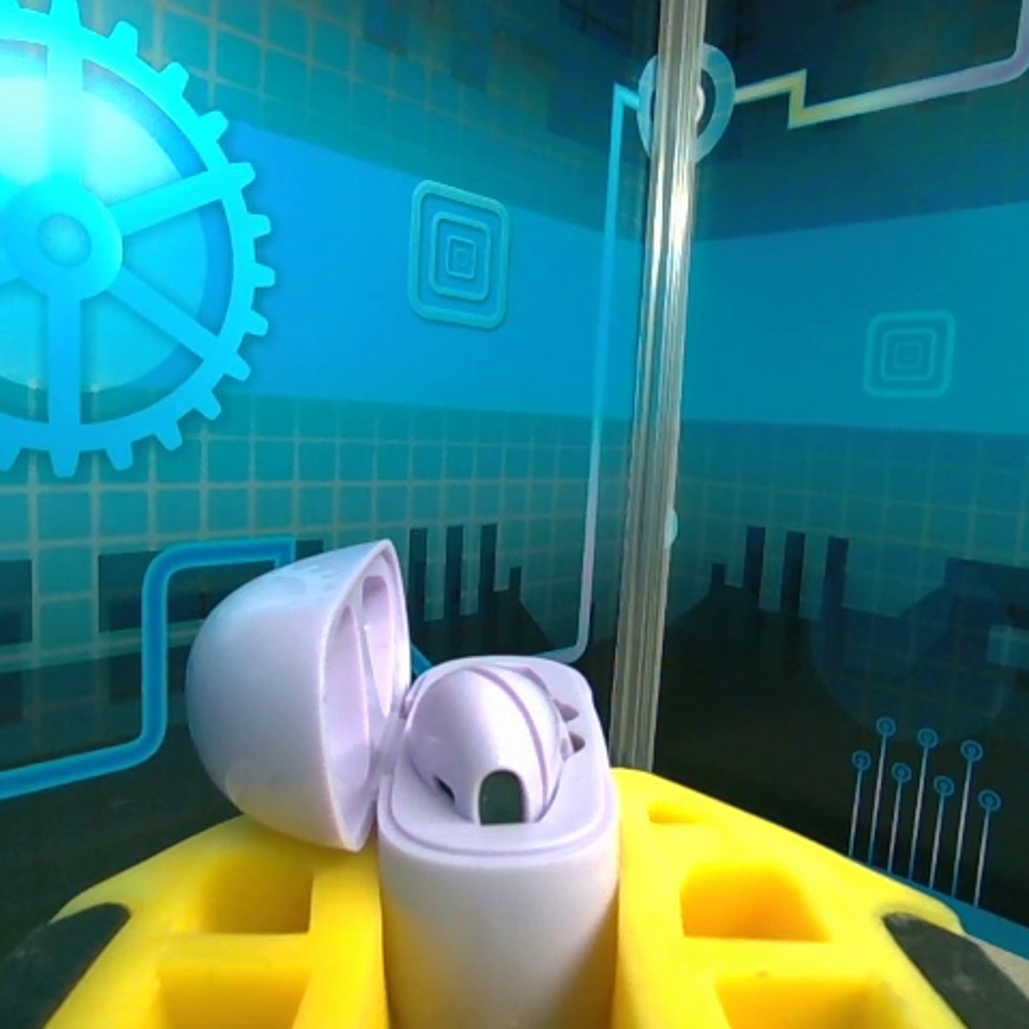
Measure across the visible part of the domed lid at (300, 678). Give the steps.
Real size ~ 2.0 cm
Edges: (191, 650), (396, 703)
Size in pixels = sqrt((396 - 191)**2 + (703 - 650)**2) = 212 px
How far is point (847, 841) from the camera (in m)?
0.804
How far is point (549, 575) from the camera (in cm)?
86.3
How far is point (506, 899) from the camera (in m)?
0.060
